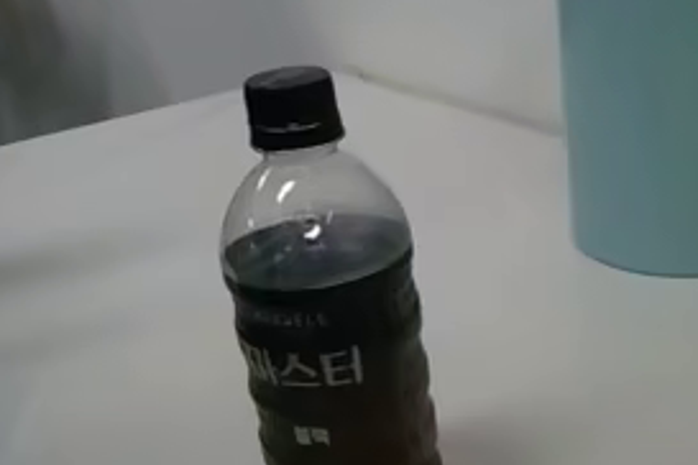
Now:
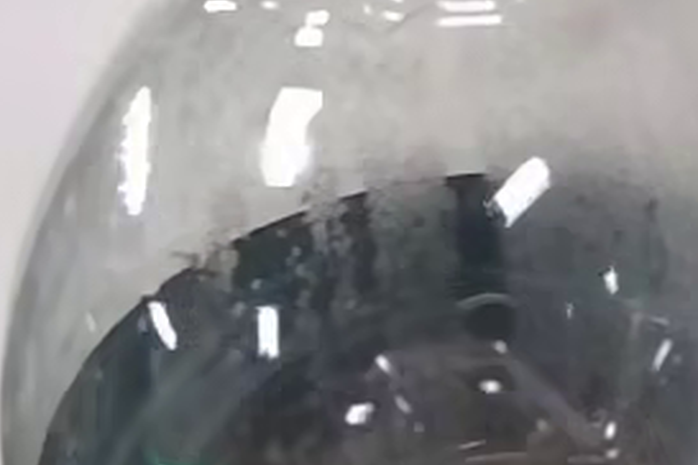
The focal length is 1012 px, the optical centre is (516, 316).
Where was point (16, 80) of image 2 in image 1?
out of view
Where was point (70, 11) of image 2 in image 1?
out of view
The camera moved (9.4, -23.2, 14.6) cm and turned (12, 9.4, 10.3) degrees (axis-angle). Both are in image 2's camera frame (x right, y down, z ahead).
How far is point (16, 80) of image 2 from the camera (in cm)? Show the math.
In image 1: out of view, so can't triangulate
Depth by eye ≈ 62.0 cm
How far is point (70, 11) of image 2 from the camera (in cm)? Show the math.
In image 1: out of view, so can't triangulate
Depth by eye ≈ 56.2 cm
